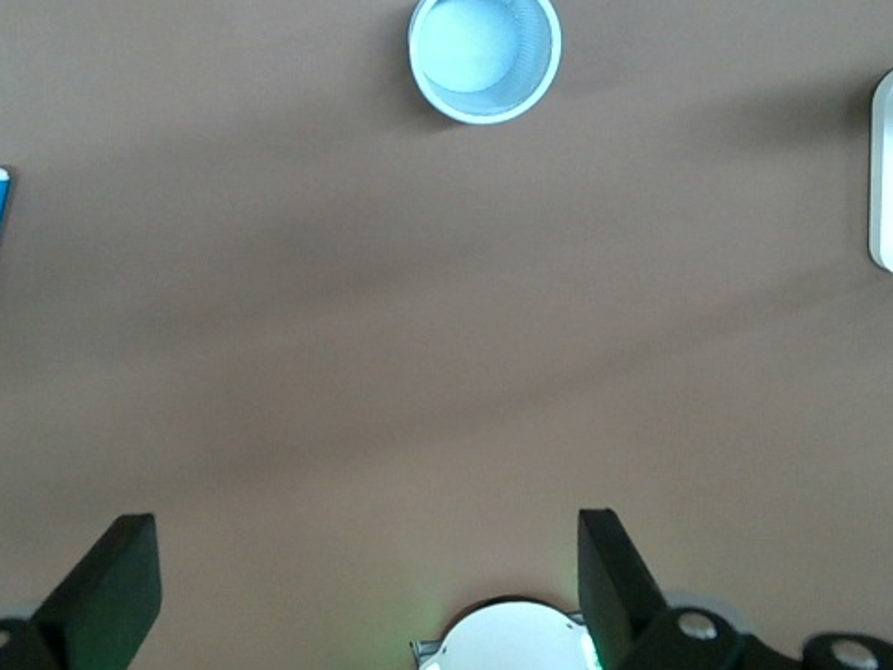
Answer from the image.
| the blue cup at column 486, row 43 L/R of the gripper | right |
| the blue cup at column 486, row 43 depth along approach from the jaw tips (mm) | 369 |
| required vertical TCP shift to the blue cup at column 486, row 43, wrist frame (mm; use signs: + is up) | 176 |
